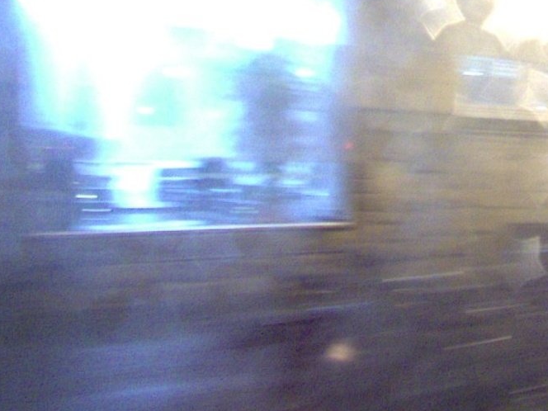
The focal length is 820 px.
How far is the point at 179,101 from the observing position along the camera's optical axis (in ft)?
23.4

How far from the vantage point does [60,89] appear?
6740 mm

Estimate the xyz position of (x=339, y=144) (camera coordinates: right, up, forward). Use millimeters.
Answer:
(645, 565, 7890)

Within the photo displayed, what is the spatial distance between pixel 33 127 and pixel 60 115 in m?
0.24

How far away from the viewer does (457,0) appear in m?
8.29

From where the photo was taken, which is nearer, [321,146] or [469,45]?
[321,146]

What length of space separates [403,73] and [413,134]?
60 centimetres

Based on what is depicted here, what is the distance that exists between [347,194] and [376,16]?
5.60ft

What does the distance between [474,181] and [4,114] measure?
14.8 feet

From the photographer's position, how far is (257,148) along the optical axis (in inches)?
295

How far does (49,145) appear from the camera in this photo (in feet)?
22.0

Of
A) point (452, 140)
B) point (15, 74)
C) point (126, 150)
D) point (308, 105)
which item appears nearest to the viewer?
point (15, 74)

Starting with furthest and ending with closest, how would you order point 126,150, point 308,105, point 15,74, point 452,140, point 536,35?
point 536,35, point 452,140, point 308,105, point 126,150, point 15,74

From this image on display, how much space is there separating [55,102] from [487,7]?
4.61 metres

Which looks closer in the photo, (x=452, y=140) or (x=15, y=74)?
(x=15, y=74)

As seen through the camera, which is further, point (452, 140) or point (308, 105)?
point (452, 140)

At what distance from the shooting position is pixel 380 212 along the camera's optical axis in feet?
26.3

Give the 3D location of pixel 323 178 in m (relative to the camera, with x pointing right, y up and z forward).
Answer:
(0.53, 0.26, 8.43)

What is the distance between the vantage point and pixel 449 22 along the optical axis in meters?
8.25

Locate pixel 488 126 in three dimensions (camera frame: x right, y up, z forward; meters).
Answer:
(2.27, 0.79, 8.36)

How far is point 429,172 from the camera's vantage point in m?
8.22

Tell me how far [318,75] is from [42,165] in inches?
99.9

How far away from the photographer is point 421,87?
8.17 meters
